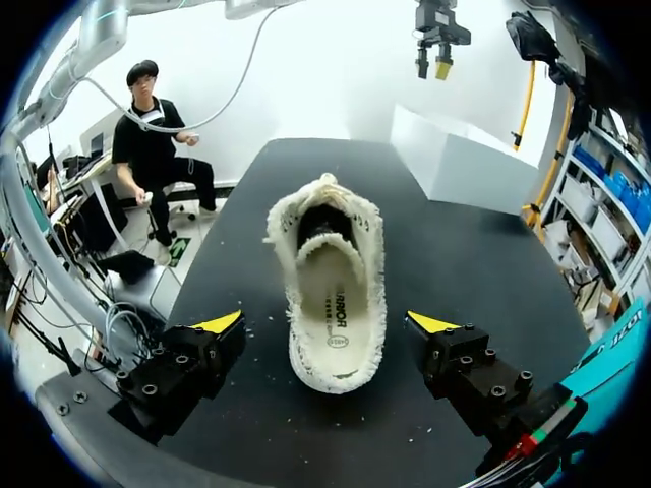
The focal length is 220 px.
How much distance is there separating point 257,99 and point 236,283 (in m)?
1.436

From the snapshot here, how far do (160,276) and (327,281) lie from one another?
87.9cm

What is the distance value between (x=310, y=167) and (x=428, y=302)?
0.373 meters

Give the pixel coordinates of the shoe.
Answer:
[331, 259]

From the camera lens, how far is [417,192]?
15.91 inches

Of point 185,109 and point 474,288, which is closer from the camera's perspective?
point 474,288

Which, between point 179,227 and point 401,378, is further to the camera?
point 179,227

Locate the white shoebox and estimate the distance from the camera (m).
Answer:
(468, 168), 0.329 m

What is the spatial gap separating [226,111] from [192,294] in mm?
1515

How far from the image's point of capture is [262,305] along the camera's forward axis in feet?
0.691

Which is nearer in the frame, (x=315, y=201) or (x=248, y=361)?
(x=248, y=361)

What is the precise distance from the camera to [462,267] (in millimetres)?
259

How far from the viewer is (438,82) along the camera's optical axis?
1.046m

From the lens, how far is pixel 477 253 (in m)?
0.281

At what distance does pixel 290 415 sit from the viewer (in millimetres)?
131

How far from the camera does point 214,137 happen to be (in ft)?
4.392

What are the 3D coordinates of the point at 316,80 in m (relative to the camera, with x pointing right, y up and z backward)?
(-0.066, 1.040, -1.104)

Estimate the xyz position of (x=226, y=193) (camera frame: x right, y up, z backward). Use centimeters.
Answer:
(-87.9, 42.2, -170.3)

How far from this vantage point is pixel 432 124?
0.343 m
